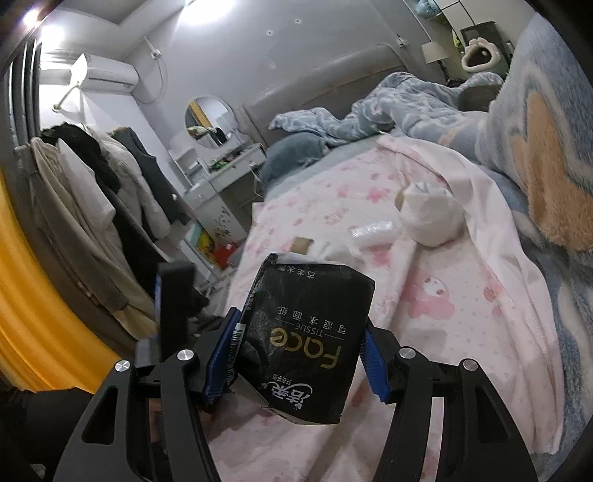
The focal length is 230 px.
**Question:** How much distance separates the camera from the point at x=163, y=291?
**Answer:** 14.2 centimeters

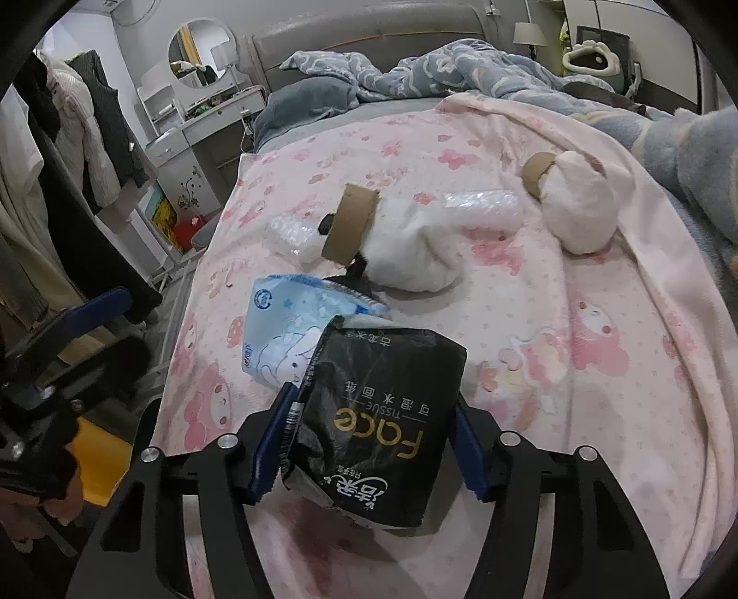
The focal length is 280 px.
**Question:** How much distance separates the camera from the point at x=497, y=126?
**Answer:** 26.9 centimeters

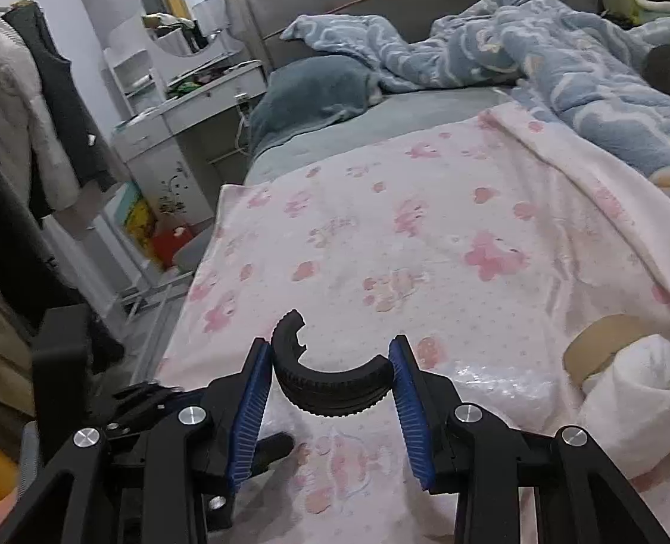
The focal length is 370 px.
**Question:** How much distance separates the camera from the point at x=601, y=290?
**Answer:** 19.7 centimeters

